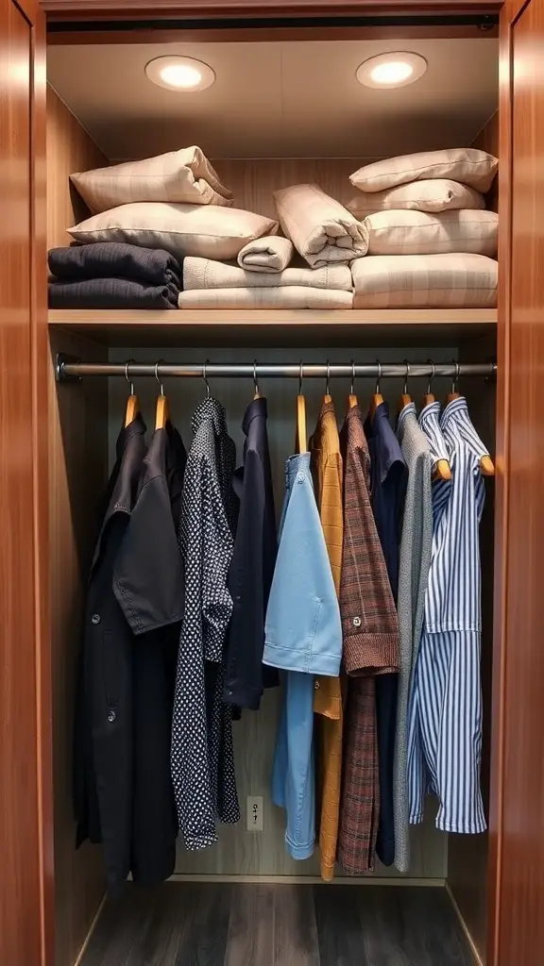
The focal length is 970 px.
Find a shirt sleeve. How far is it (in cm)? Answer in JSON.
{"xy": [246, 594], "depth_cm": 215.1}
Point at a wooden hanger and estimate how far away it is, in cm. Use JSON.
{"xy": [441, 464], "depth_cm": 211.2}
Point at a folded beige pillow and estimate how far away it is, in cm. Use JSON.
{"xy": [177, 229], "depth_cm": 219.9}
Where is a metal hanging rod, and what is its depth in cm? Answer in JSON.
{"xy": [265, 369], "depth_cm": 225.7}
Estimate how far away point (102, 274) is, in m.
2.152
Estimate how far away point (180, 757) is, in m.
2.165
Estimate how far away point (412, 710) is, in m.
2.167
